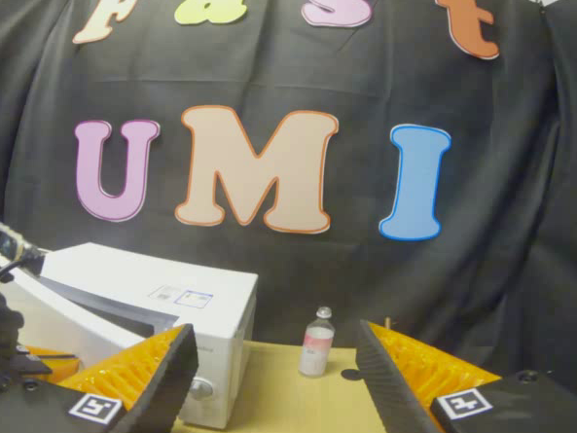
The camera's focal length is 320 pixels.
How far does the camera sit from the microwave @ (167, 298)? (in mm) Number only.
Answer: 427
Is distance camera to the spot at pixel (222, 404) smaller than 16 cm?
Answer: no
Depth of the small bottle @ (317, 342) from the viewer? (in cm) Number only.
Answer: 58.6
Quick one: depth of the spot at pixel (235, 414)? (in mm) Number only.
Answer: 450
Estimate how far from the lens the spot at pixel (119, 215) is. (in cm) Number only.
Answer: 72.1
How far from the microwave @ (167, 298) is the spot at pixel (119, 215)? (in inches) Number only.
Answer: 16.3
